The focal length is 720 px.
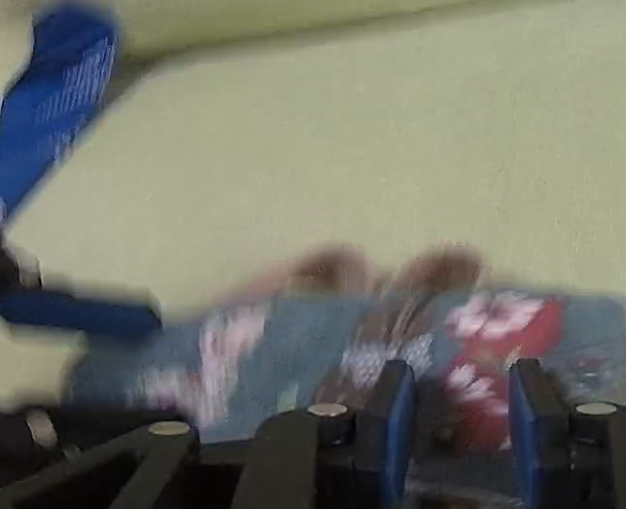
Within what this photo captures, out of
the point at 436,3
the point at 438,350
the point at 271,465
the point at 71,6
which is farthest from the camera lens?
the point at 71,6

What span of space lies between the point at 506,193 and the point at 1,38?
0.65 meters

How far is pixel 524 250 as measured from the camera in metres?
0.25

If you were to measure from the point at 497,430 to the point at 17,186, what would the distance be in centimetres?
49.5

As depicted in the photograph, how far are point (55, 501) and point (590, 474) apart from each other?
0.07m

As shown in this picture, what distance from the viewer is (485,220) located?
27.2 cm

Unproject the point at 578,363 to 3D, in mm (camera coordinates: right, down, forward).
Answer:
(51, 22, 134)

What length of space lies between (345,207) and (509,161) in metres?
0.07

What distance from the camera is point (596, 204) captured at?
251 millimetres

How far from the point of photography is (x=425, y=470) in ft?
0.41

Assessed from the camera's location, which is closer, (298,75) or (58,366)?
(58,366)

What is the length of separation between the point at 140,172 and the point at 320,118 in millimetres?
126

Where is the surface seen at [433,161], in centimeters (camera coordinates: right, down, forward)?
(5.3, -4.1, 31.8)

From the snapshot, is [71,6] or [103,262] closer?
[103,262]

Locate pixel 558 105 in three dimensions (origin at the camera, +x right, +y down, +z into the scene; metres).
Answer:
(0.110, -0.067, 0.310)

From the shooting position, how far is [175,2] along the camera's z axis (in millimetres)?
580

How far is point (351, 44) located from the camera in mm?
468

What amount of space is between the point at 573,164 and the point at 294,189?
13.5 cm

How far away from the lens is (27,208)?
49.3 cm

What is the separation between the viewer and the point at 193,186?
39.9 centimetres

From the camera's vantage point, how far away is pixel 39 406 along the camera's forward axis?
173 mm

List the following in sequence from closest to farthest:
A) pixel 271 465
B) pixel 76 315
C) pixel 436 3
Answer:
pixel 271 465 → pixel 76 315 → pixel 436 3

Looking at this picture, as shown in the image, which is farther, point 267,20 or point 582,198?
point 267,20
